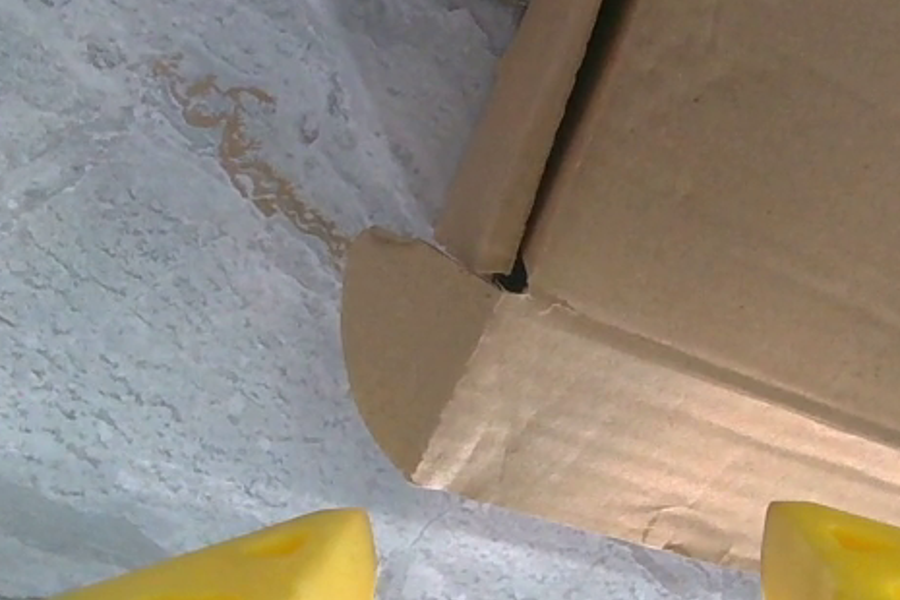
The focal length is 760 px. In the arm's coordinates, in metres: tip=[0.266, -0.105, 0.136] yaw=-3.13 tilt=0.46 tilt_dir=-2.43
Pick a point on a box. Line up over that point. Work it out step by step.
Box: at (800, 225)
Where the gripper would land: (447, 385)
Gap right in the image ≈ 0.082 m
Gap up in the image ≈ 0.029 m
Image right, in the arm's axes = (cos(yaw), sin(yaw)) = (cos(-3.13), sin(-3.13)) = (-1.000, -0.012)
Image up, in the arm's axes = (-sin(yaw), cos(yaw)) = (0.012, -1.000)
Move = gap right × image right + gap up × image up = 0.082 × (-1.000, -0.012) + 0.029 × (0.012, -1.000) = (-0.082, -0.030) m
New position = tip + move = (0.266, -0.105) + (-0.082, -0.030) = (0.184, -0.135) m
Distance to move = √((-0.082)² + (-0.030)²) = 0.087 m
Lined up before the move (within 0.02 m)? 0.087 ≥ 0.02, so no
